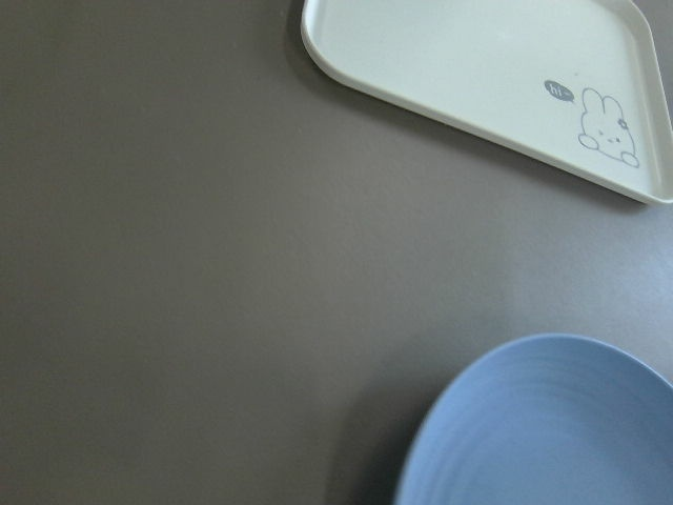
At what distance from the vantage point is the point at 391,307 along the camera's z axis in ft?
0.90

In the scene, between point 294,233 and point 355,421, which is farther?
point 294,233

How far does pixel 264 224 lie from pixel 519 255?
16.6 cm

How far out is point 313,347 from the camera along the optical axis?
9.78 inches

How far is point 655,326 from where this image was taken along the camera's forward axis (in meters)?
0.32

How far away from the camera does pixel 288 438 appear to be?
0.23 meters

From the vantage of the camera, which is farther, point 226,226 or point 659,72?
point 659,72

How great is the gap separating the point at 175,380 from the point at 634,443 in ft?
0.81

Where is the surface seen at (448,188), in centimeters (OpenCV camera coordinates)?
(7.2, -4.3, 31.6)

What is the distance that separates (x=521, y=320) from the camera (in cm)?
29.6

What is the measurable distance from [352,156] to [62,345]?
0.611 feet

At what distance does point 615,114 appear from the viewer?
392 millimetres

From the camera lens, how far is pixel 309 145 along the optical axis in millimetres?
293

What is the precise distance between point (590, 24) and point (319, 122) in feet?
0.98

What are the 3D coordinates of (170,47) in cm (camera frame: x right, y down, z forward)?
(-9.7, -12.1, 28.5)

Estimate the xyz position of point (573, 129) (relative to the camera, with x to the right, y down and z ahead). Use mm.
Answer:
(181, -96, 374)

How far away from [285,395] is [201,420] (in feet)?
0.13

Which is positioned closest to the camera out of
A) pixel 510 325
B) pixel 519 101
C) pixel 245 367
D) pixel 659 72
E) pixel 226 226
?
pixel 245 367

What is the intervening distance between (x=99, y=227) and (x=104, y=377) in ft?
0.23

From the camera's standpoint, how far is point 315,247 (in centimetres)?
27.0

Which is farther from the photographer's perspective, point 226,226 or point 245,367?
point 226,226

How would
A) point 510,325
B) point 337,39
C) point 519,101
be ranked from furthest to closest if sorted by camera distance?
point 519,101 → point 337,39 → point 510,325

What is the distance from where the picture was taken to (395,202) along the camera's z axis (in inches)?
11.81
